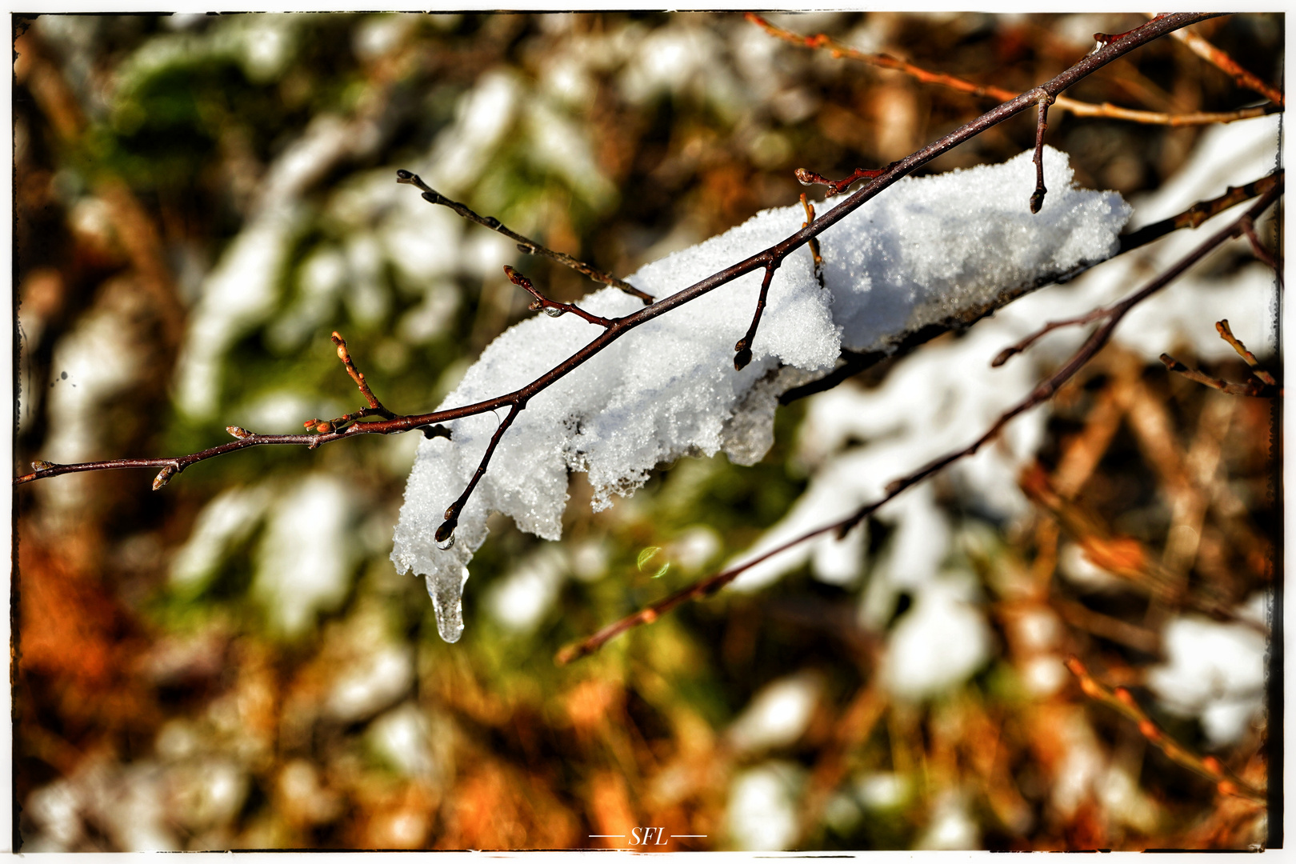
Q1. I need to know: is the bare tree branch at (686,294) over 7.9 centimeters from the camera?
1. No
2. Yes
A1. 2

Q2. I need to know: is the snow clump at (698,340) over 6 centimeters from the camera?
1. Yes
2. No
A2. 1

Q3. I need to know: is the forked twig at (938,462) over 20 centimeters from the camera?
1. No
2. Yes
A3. 1

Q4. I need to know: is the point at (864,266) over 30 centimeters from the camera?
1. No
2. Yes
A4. 1

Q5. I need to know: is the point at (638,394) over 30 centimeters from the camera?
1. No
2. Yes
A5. 1

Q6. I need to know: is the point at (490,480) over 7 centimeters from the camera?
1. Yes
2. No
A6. 1

